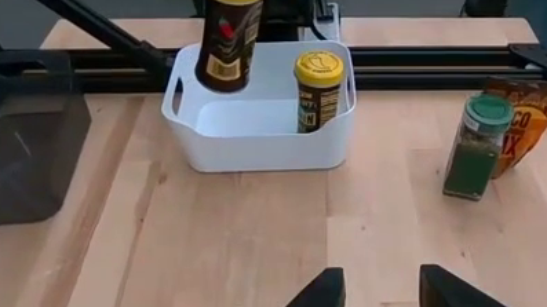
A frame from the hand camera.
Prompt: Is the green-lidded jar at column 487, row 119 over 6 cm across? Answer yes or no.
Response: no

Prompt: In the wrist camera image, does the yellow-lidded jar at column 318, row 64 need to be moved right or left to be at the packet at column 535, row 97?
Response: right

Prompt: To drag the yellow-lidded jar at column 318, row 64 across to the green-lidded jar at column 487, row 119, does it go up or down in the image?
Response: down

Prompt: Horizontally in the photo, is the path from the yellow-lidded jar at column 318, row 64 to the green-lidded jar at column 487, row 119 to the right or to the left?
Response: right

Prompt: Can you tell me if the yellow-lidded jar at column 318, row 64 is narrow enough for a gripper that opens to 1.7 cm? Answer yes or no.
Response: no

